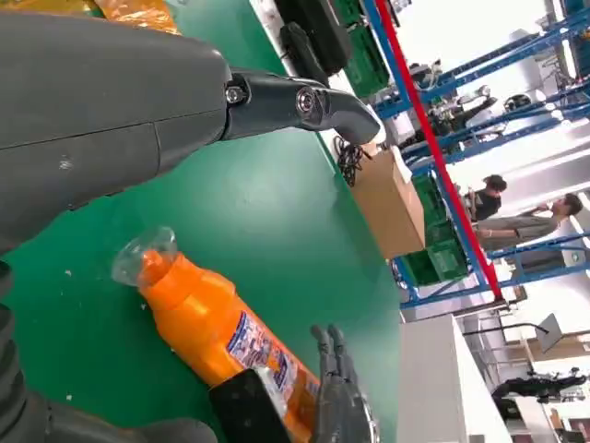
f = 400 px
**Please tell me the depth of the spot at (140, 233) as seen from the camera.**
0.37 m or so.

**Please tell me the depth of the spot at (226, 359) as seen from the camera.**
0.35 m or so.

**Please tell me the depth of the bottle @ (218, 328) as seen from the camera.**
0.35 m or so.

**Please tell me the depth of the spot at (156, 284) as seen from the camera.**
0.34 m or so.

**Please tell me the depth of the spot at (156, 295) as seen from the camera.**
0.34 m or so.

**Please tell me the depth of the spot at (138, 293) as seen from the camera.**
0.36 m or so.

